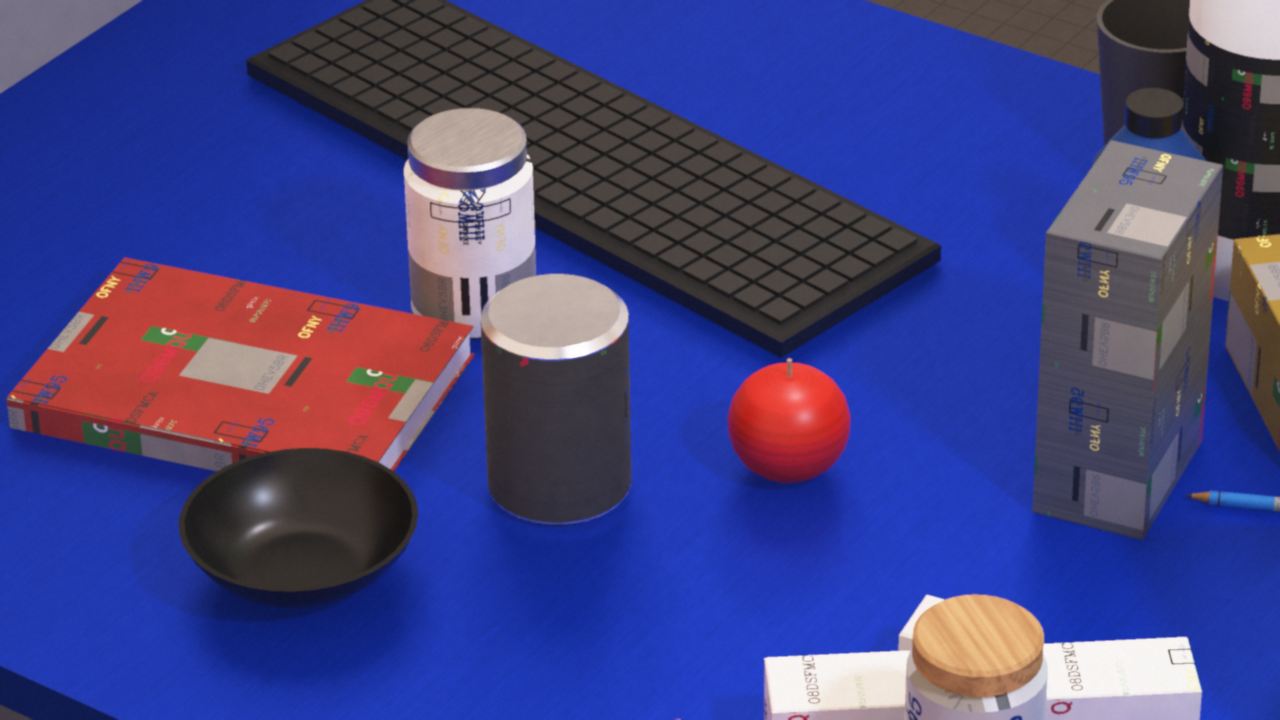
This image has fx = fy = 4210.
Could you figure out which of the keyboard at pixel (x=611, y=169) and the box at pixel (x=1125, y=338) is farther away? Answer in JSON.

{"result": "keyboard"}

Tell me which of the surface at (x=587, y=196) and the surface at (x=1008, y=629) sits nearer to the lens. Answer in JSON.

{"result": "surface at (x=1008, y=629)"}

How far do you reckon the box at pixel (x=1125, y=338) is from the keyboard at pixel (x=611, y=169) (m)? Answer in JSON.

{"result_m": 0.43}

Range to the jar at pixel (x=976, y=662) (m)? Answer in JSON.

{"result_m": 1.87}

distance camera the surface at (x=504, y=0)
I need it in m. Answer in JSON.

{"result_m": 2.58}

